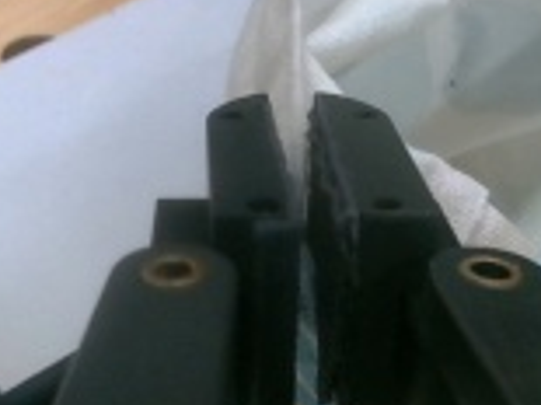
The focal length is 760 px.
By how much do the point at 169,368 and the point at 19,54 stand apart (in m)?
0.495

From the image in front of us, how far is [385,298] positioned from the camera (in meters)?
0.087

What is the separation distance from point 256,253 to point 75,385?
0.099ft

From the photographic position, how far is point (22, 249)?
37.0 centimetres

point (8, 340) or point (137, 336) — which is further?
point (8, 340)

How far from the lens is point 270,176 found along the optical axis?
0.318 ft

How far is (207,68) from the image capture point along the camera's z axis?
498 mm

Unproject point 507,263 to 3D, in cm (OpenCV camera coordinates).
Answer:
(2.5, 0.6, 8.0)

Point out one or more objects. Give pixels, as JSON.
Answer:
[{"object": "cream fabric", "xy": [301, 155]}]

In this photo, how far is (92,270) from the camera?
1.205 feet

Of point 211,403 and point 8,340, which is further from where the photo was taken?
point 8,340

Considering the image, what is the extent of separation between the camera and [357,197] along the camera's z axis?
0.088 metres

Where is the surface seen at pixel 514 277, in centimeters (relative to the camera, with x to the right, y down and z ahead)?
(2.5, 0.8, 7.8)

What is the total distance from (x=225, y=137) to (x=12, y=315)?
0.875ft

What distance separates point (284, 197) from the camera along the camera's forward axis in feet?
0.302

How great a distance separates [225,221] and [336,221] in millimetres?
14

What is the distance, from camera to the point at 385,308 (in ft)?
0.288
